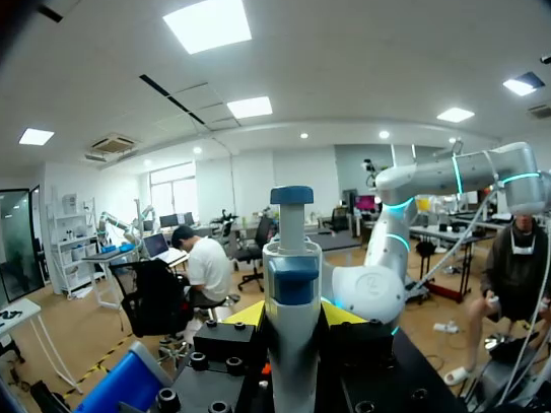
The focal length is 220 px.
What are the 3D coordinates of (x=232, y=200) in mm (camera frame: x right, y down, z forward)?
(-1067, -158, 5340)

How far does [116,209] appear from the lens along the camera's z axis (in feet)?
14.198

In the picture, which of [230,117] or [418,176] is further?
[230,117]

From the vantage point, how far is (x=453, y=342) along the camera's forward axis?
0.999 metres

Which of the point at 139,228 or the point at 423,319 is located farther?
the point at 139,228

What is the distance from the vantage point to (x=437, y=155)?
15.217ft

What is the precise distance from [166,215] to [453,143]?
27.318 ft

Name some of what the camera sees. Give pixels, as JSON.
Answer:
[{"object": "blue-and-white pipette", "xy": [291, 302]}]

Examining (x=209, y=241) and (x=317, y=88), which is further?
(x=317, y=88)

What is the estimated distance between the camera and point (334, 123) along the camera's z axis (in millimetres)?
3603

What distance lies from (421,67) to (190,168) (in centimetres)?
545.6

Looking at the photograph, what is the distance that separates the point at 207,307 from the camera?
1.698 meters

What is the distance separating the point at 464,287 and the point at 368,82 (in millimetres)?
2836

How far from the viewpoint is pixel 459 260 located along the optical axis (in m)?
2.543

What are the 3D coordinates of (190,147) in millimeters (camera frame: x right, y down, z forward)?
(-1809, -1261, 4205)

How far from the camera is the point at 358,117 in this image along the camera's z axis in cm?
351.2

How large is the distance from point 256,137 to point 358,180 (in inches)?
111.28

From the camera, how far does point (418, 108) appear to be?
9.108 feet
